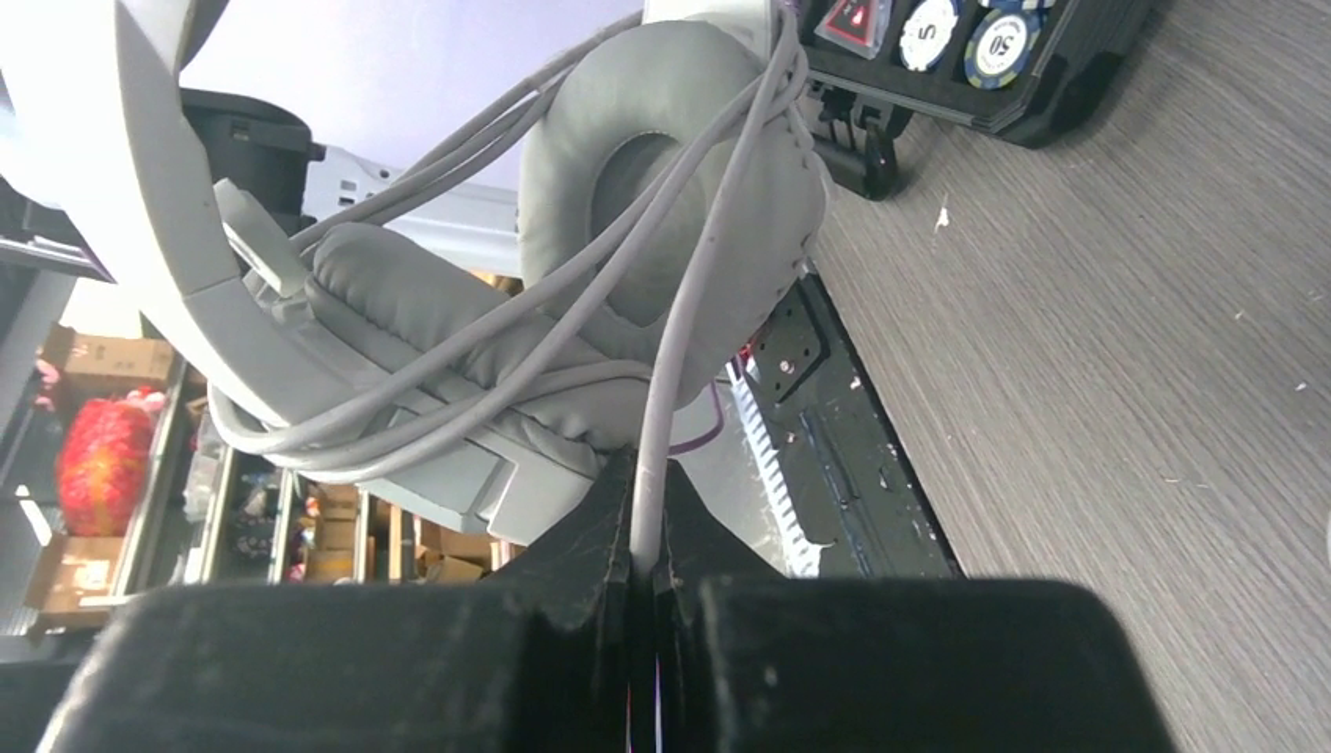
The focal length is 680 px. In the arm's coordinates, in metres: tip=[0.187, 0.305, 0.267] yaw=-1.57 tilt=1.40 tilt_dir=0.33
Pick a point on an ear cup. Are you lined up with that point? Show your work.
Ear cup: pixel (644, 93)
Going straight down, the gripper lands at: (1233, 527)
Error right in the image ≈ -0.001 m
Error up in the image ≈ 0.103 m
Image right, in the arm's axes = (cos(yaw), sin(yaw)) = (cos(-1.57), sin(-1.57)) = (0.001, -1.000)
Image up, in the arm's axes = (-sin(yaw), cos(yaw)) = (1.000, 0.001)
Move = error right × image right + error up × image up = -0.001 × (0.001, -1.000) + 0.103 × (1.000, 0.001) = (0.103, 0.001) m
New position = tip + move = (0.187, 0.305) + (0.103, 0.001) = (0.290, 0.306) m
Length of the move = √(0.103² + 0.001²) = 0.103 m
Lined up (within 0.02 m)? 0.103 ≥ 0.02, so no
